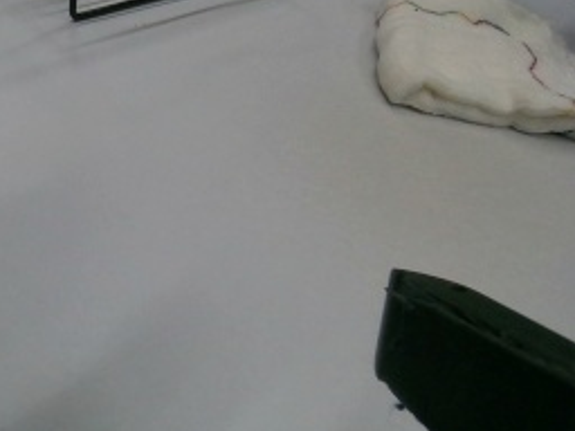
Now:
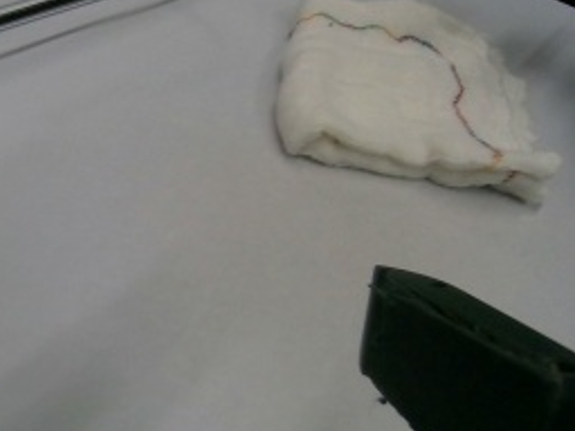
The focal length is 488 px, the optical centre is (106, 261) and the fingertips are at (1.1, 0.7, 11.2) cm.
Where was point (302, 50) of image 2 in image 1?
[396, 26]
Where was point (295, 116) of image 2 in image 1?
[399, 72]
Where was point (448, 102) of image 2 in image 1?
[524, 68]
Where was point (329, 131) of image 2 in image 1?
[429, 82]
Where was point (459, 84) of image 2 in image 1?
[532, 55]
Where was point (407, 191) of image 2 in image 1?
[495, 136]
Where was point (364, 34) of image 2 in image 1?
[445, 18]
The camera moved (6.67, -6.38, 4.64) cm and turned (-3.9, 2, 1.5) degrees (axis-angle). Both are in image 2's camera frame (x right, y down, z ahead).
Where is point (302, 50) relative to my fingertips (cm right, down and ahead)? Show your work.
Same point in image 1: (396, 26)
Lens distortion: small
Without the rotation = (396, 26) rotated by (3.9, -2, -1.5) degrees = (377, -19)
Shift in x = 377 - 302 = 75 px
Pixels from centre = 377 - 106 = 271 px
Depth = (focal length * move right - pixels from centre * move ahead) / shift = (488 * 6.67 - 271 * 4.64) / 75 = (3254.96 - 1257.44) / 75 = 1997.52 / 75 = 26.6 cm
Right of the camera ~ 10.7 cm
Down from the camera ~ -11.6 cm
From the fingertips = (right, down, depth) - fingertips = (10.7, -11.6, 26.6) - (1.1, 0.7, 11.2) = (9.6, -12.3, 15.4) cm
Between the fingers? no
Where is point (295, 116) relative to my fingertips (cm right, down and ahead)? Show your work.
Same point in image 1: (399, 72)
Lens distortion: small
Without the rotation = (399, 72) rotated by (3.9, -2, -1.5) degrees = (379, 29)
Shift in y = 29 - 116 = -87 px
Pixels from centre = 29 - 261 = -232 px
Depth = (focal length * move down - pixels from centre * move ahead) / shift = (488 * (-6.38) - (-232) * 4.64) / (-87) = (-3113.44 - (-1076.48)) / (-87) = -2036.96 / (-87) = 23.4 cm
Right of the camera = (x - centre x) * depth / focal length = (295 - 106) * 23.4 / 488 = 9.1 cm
Down from the camera = (y - centre y) * depth / focal length = (116 - 261) * 23.4 / 488 = -7.0 cm
From the fingertips = (right, down, depth) - fingertips = (9.1, -7.0, 23.4) - (1.1, 0.7, 11.2) = (8.0, -7.7, 12.2) cm
Between the fingers? no
